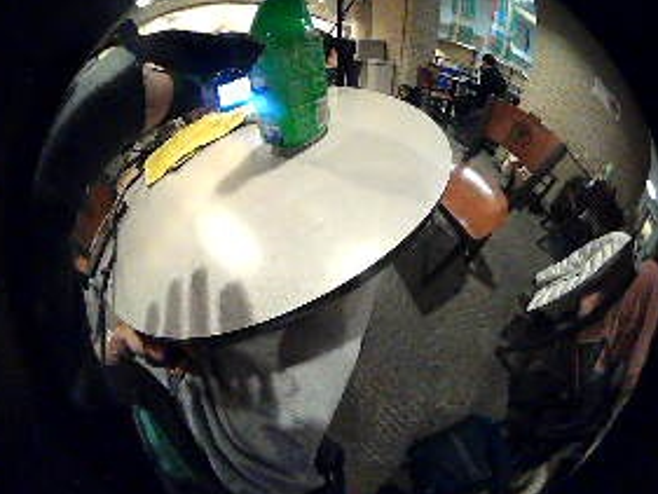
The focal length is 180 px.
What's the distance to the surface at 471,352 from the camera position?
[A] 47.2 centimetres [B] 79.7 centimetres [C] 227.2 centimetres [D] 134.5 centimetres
B
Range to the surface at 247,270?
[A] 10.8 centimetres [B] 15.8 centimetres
A
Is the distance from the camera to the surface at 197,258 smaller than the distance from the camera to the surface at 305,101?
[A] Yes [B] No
A
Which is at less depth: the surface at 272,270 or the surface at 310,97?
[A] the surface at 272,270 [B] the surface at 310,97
A
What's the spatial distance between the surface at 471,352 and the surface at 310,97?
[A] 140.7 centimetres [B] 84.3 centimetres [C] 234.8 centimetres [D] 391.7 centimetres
A
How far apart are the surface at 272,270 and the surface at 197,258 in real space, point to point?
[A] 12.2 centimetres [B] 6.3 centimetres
B
